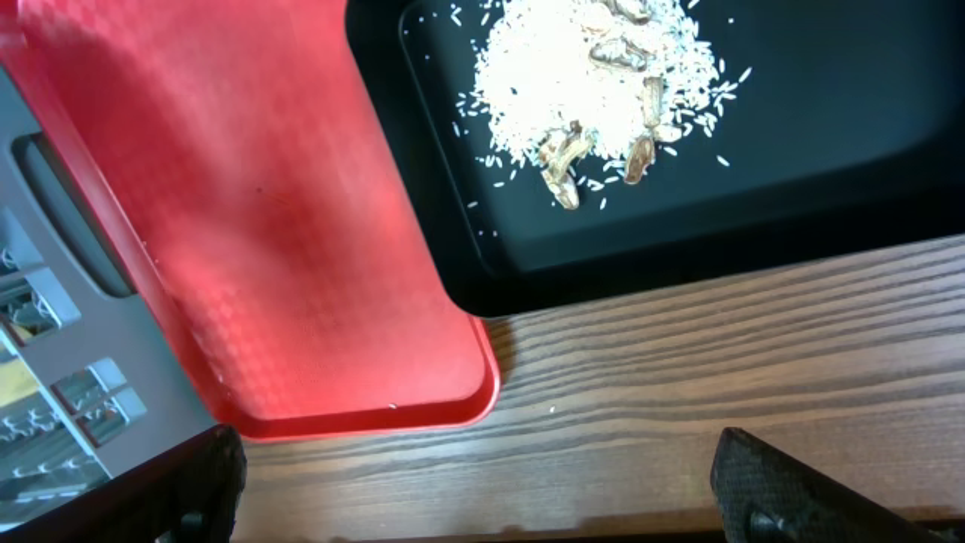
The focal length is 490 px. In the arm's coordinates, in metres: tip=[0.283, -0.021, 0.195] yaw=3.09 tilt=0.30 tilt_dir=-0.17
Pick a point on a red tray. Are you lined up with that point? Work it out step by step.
Red tray: pixel (202, 107)
Spot straight below the gripper: (587, 200)
Error right in the picture ≈ -0.267 m
Error up in the picture ≈ 0.043 m
Picture right, in the arm's axes = (cos(yaw), sin(yaw)) = (cos(3.09), sin(3.09)) = (-0.999, 0.052)
Picture up, in the arm's axes = (-sin(yaw), cos(yaw)) = (-0.052, -0.999)
Move = error right × picture right + error up × picture up = -0.267 × (-0.999, 0.052) + 0.043 × (-0.052, -0.999) = (0.264, -0.057) m
New position = tip + move = (0.283, -0.021) + (0.264, -0.057) = (0.547, -0.078) m
Distance to move = √(0.264² + (-0.057)²) = 0.270 m
Lined up (within 0.02 m)? 0.270 ≥ 0.02, so no
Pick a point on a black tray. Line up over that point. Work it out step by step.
Black tray: pixel (839, 141)
Spot straight below the gripper: (587, 200)
Error right in the picture ≈ 0.113 m
Error up in the picture ≈ 0.038 m
Picture right, in the arm's axes = (cos(yaw), sin(yaw)) = (cos(3.09), sin(3.09)) = (-0.999, 0.052)
Picture up, in the arm's axes = (-sin(yaw), cos(yaw)) = (-0.052, -0.999)
Move = error right × picture right + error up × picture up = 0.113 × (-0.999, 0.052) + 0.038 × (-0.052, -0.999) = (-0.115, -0.032) m
New position = tip + move = (0.283, -0.021) + (-0.115, -0.032) = (0.168, -0.053) m
Distance to move = √((-0.115)² + (-0.032)²) = 0.119 m
Lined up before moving (within 0.02 m)? 0.119 ≥ 0.02, so no
